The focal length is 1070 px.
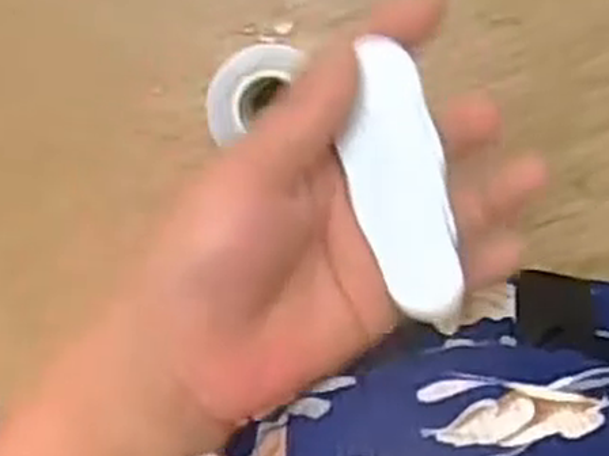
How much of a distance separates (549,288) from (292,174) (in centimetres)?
15.3

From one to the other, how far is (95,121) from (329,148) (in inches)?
8.85

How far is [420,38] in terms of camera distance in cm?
33.8

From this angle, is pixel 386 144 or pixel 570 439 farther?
pixel 386 144

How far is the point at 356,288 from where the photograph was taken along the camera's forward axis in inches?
13.68

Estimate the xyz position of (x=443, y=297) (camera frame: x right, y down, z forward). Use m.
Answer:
(0.044, 0.022, 0.339)

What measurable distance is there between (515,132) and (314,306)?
0.208 meters

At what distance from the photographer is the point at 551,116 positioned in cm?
50.6

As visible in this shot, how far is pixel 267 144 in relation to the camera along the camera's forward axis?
0.320 metres

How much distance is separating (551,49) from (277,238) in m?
0.237

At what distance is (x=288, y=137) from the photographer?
0.323m

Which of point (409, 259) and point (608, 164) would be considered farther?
point (608, 164)

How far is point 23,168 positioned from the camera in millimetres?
544

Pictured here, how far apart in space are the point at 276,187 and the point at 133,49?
23.5 cm

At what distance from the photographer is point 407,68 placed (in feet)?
1.094

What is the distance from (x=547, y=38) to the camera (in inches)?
19.84

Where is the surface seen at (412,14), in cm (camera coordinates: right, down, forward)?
(3.4, -6.8, 33.5)

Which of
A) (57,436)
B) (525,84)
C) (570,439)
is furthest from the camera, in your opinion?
(525,84)

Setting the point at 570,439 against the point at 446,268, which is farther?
the point at 446,268

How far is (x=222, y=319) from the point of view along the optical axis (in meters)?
0.317

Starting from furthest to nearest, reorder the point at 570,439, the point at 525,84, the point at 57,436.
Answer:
the point at 525,84 > the point at 57,436 > the point at 570,439

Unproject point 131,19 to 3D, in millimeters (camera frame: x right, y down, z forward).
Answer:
(-85, -103, 531)
